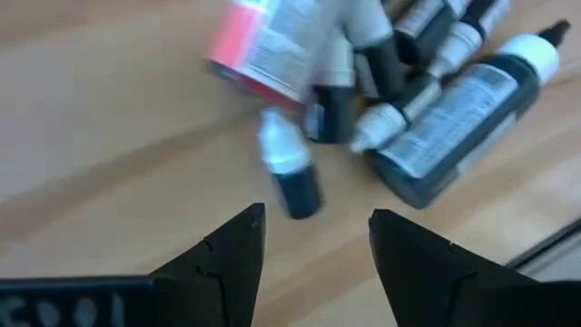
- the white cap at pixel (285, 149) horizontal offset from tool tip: Left by 0.013 meters
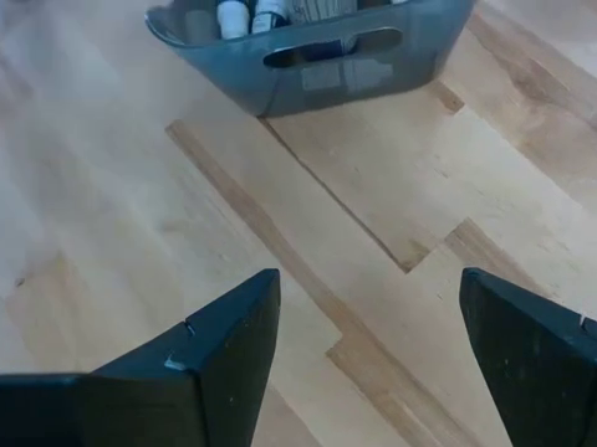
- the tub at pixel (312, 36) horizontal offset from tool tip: Left by 0.022 meters
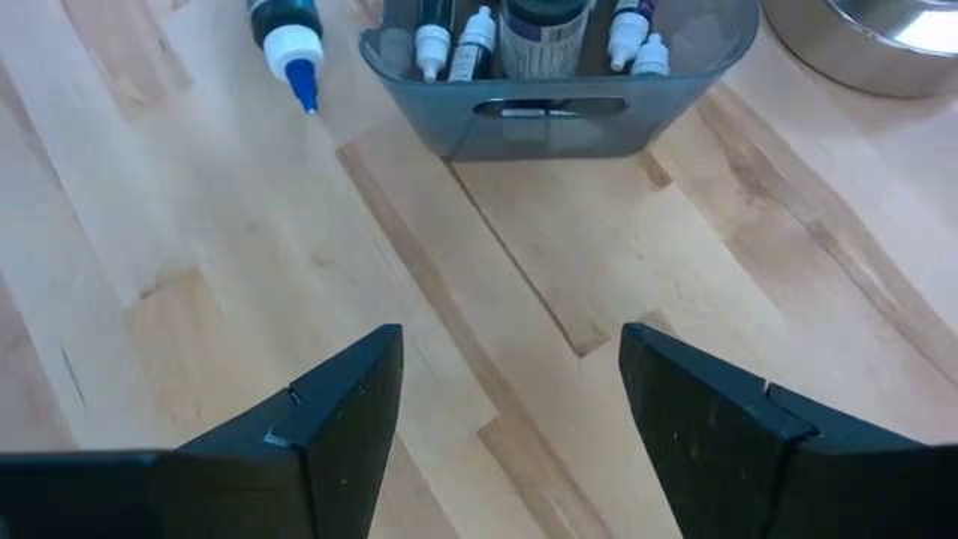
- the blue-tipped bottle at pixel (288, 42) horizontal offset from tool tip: Left by 0.102 meters
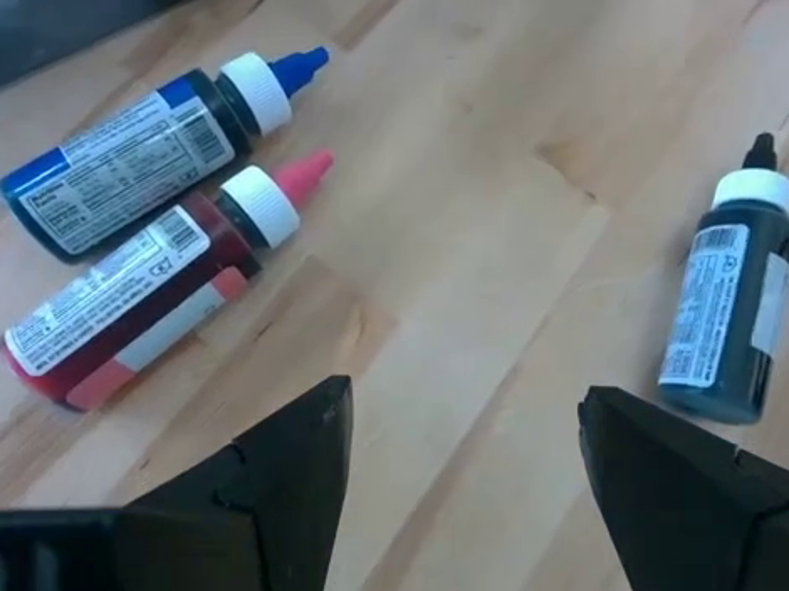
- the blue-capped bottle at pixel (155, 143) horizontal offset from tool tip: Left by 0.098 meters
